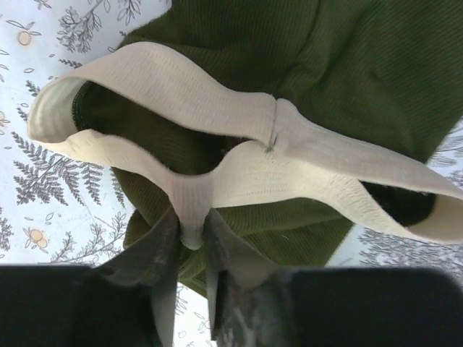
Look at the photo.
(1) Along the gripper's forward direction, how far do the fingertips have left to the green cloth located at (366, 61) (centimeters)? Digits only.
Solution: 6.7
